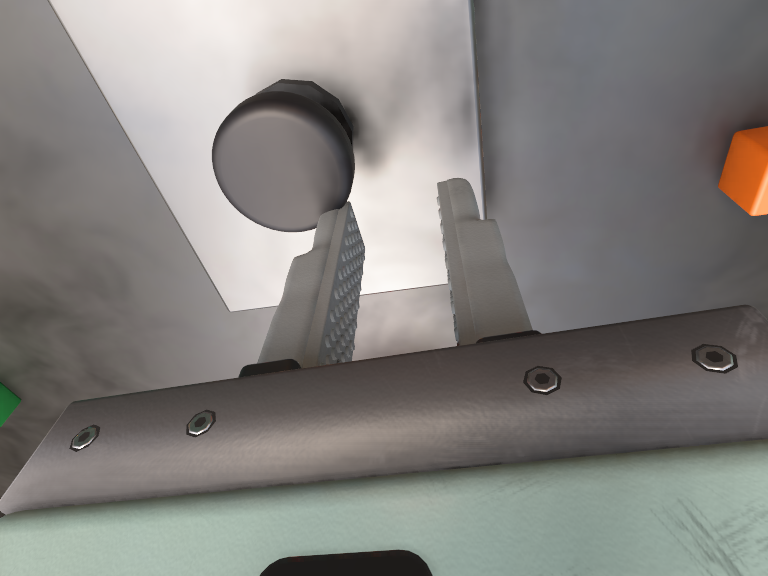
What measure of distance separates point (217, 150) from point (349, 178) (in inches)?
1.57

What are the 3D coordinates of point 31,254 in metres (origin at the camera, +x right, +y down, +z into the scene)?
(-0.202, -0.019, 0.252)

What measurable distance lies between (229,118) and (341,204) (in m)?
0.041

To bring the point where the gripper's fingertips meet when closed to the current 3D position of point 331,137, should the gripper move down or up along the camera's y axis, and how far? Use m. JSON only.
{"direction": "up", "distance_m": 0.019}

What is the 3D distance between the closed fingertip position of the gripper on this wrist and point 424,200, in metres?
0.029

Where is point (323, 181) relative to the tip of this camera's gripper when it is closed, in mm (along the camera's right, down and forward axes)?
(-24, -9, -15)

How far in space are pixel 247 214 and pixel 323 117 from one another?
0.041 meters

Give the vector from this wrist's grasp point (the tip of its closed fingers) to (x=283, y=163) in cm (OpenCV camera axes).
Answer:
(-3.6, -1.3, -1.8)

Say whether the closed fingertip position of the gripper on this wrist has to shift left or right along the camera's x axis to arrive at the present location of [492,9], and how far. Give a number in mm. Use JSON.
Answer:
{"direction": "right", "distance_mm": 36}

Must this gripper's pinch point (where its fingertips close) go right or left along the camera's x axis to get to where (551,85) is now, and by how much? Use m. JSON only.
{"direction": "right", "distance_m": 0.065}

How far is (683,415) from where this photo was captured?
0.165 ft

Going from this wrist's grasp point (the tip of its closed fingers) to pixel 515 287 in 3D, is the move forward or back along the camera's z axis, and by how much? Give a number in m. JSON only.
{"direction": "back", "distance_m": 0.058}

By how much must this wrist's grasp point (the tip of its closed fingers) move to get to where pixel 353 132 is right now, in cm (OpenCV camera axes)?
(-1.6, -3.2, 0.8)

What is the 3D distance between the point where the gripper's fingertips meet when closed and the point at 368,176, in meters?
0.029

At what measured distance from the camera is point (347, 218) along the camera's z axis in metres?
0.139

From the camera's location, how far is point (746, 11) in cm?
16.4

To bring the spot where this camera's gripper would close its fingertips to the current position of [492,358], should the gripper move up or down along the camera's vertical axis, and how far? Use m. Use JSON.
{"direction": "down", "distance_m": 0.035}

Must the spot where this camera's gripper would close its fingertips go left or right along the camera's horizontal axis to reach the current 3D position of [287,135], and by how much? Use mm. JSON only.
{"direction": "left", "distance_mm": 33}

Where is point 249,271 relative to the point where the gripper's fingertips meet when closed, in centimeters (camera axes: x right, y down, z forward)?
(-6.7, 1.7, 5.2)

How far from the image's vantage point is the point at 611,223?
0.225 m
